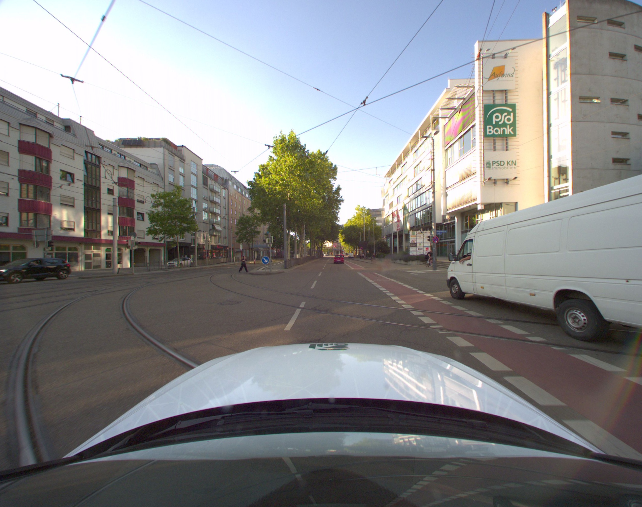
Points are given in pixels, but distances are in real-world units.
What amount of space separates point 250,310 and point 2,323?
5.75 m

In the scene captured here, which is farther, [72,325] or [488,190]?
[488,190]

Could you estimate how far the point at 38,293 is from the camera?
35.5 feet

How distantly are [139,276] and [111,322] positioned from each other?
52.8 ft

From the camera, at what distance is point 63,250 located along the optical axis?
1050 inches

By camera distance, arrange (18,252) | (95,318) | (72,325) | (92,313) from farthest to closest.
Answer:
(18,252) → (92,313) → (95,318) → (72,325)

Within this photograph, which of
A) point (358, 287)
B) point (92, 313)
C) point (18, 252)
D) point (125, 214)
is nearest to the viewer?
point (92, 313)

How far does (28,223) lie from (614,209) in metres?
42.1

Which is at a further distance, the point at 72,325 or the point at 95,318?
the point at 95,318

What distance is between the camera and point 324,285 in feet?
39.1

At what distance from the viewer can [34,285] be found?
547 inches

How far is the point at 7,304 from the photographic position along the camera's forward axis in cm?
832

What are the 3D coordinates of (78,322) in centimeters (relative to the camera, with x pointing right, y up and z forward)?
(-588, -165, 571)

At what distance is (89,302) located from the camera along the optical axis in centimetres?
841

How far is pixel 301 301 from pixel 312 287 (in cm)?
303

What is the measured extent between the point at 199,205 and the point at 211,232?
7189 mm

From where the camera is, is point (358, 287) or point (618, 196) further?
point (358, 287)

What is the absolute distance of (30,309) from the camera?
750 centimetres

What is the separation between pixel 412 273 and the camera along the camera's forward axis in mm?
19242

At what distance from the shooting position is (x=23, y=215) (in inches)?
911

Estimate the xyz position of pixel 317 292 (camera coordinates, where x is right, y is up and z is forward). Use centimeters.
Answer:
(-31, -161, 965)

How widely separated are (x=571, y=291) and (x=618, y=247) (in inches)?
39.7

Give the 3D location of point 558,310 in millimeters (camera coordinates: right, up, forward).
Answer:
(4375, -1079, 4516)
